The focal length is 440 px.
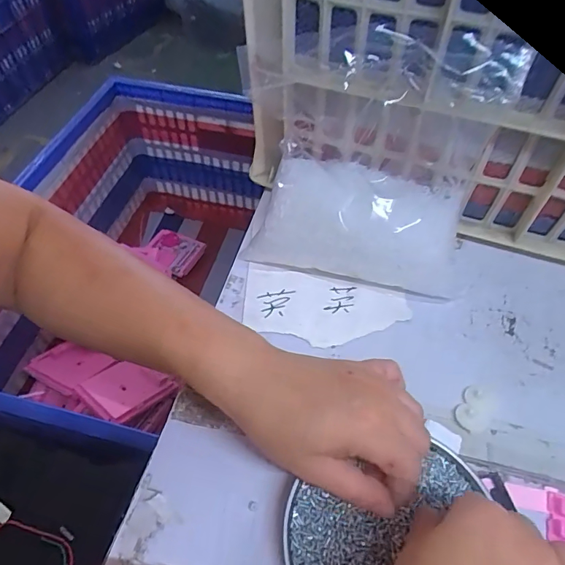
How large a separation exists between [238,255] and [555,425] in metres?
0.300

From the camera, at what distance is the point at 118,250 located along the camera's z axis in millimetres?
325

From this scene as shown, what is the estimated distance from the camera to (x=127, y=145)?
1213 millimetres

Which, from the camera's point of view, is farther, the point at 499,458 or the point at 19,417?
the point at 19,417

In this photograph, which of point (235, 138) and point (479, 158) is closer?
point (479, 158)

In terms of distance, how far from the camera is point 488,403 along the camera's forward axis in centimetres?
33.8

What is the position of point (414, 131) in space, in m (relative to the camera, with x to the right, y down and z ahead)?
(0.115, -0.132, 0.382)

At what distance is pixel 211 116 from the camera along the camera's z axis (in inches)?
42.67

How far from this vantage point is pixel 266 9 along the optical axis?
349 millimetres

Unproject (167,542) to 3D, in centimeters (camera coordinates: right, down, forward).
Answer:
(-7.6, 17.2, 29.0)

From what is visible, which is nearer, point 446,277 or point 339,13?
point 339,13

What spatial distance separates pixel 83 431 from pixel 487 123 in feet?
1.917

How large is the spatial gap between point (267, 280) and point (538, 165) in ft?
0.828

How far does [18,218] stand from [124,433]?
36.5cm

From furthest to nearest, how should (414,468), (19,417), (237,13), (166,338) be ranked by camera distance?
(237,13) → (19,417) → (166,338) → (414,468)

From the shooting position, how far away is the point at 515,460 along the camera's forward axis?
31.5 centimetres

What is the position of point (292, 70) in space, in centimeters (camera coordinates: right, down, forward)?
(0.8, -18.2, 37.5)

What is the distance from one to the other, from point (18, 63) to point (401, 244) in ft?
6.341

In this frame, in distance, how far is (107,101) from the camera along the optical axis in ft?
3.761

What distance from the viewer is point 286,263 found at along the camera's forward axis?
409 mm

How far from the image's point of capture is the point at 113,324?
0.302 metres

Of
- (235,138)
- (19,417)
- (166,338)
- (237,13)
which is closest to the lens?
(166,338)

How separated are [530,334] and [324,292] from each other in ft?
0.599
